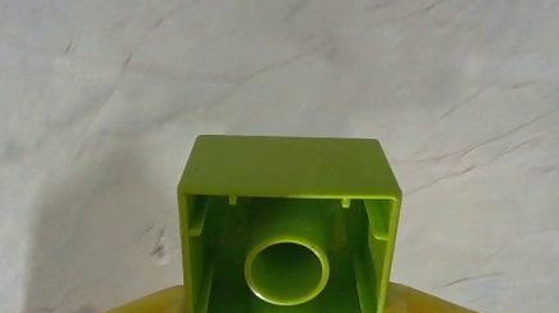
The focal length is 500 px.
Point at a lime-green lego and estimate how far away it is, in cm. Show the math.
Position in the image: (288, 219)
Opposite edges: (185, 282), (387, 282)
Apparent span = 387 − 185 = 202 px
Real span ≈ 3.0 cm
Depth = focal length × real span ÷ apparent span = 500 × 3.0 ÷ 202 = 7.4 cm
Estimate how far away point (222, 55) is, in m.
0.127
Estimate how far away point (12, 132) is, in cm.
13.0
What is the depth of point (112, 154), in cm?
13.3
